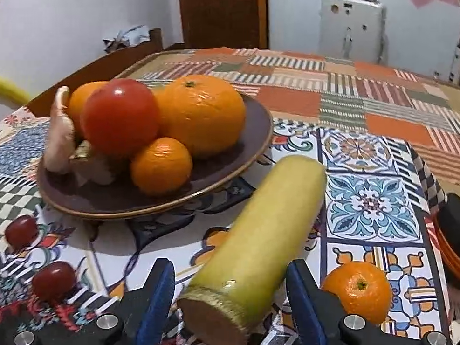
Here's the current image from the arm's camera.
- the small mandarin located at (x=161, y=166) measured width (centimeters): 3.7
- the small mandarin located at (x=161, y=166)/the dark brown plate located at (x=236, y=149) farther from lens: dark brown plate
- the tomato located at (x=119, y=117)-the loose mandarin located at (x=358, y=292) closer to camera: loose mandarin
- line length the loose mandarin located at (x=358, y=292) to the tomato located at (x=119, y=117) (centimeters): 14.4
